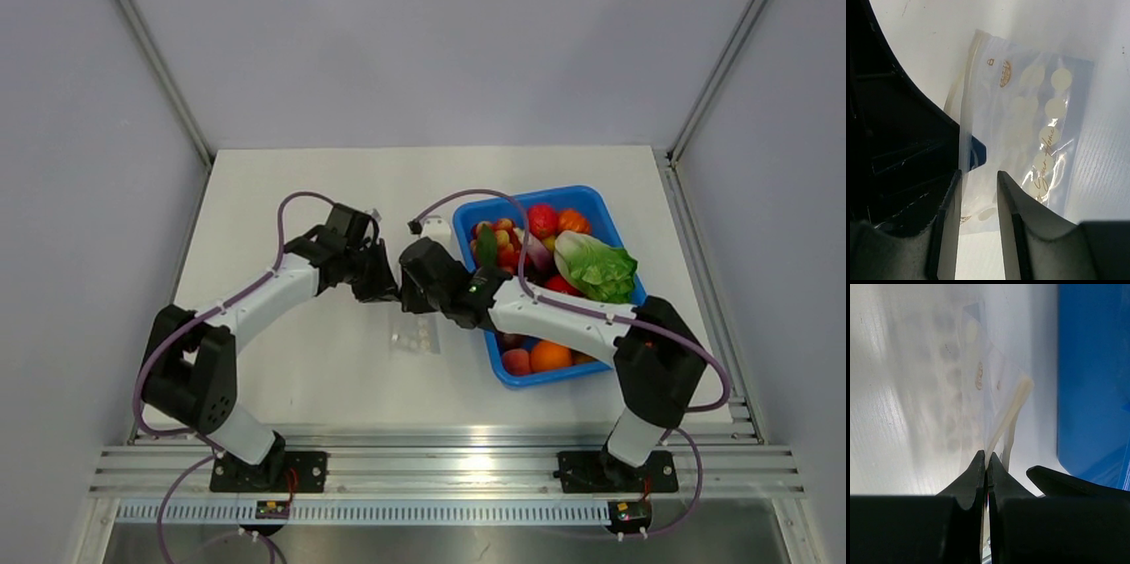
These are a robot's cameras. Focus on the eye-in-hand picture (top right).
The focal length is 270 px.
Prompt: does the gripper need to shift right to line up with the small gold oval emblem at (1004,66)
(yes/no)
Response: yes

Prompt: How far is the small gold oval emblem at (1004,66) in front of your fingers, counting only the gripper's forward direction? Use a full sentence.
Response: Ignoring sideways offset, the small gold oval emblem at (1004,66) is ahead of the fingertips along the tool axis by 0.143 m.

